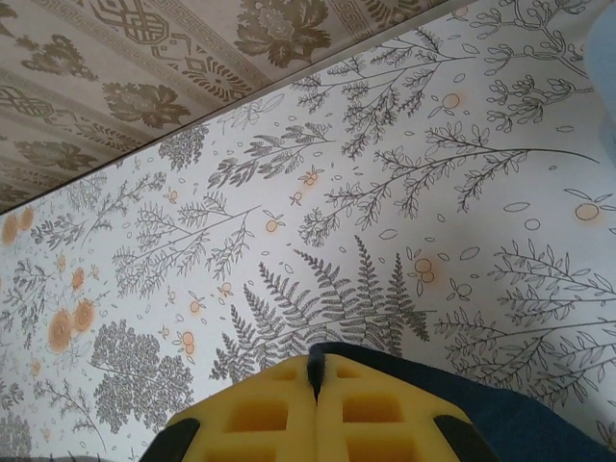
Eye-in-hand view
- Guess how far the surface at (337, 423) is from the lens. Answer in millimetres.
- 61 millimetres
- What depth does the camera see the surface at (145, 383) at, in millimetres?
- 296 millimetres
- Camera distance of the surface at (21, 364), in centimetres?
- 39.3 centimetres
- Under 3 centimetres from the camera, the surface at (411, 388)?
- no
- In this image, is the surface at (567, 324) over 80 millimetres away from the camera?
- yes
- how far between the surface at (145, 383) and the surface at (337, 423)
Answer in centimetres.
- 28.5 centimetres
